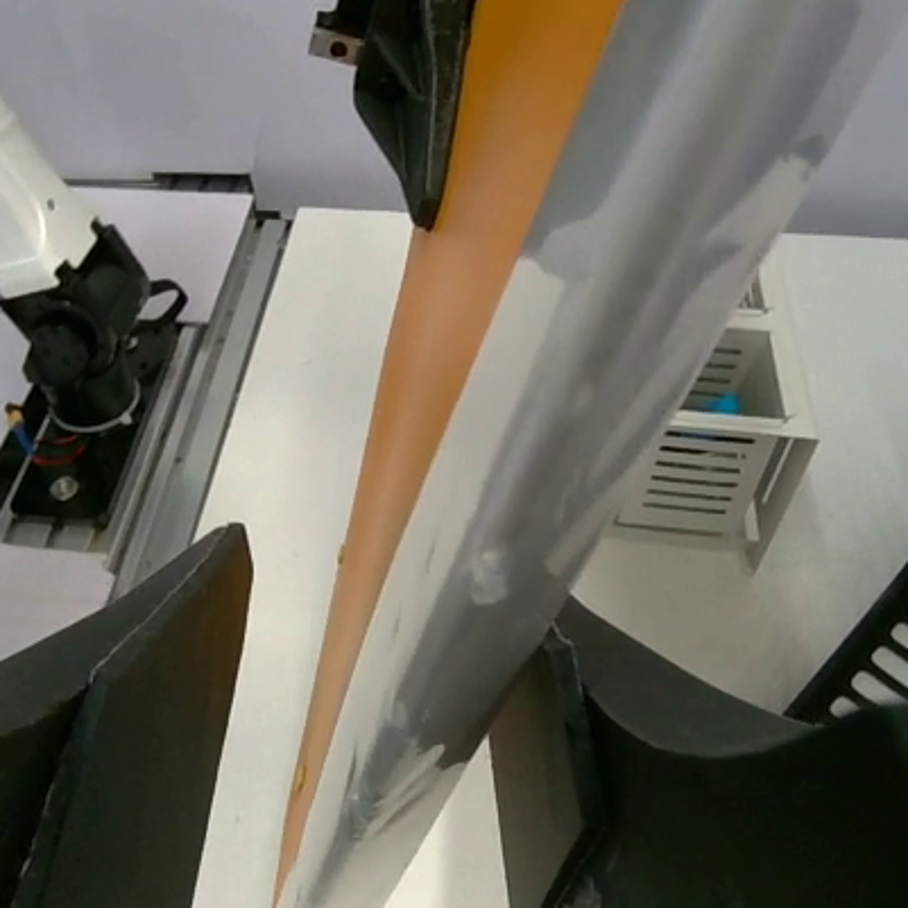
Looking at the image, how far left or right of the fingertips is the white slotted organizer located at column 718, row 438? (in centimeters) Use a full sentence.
Measured left/right from the fingertips, the white slotted organizer located at column 718, row 438 sits 18.3 cm right.
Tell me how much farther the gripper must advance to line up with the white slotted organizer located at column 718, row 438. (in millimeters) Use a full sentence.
Counting only the direction the gripper points, the white slotted organizer located at column 718, row 438 is ahead of the jaw tips by 237 mm.
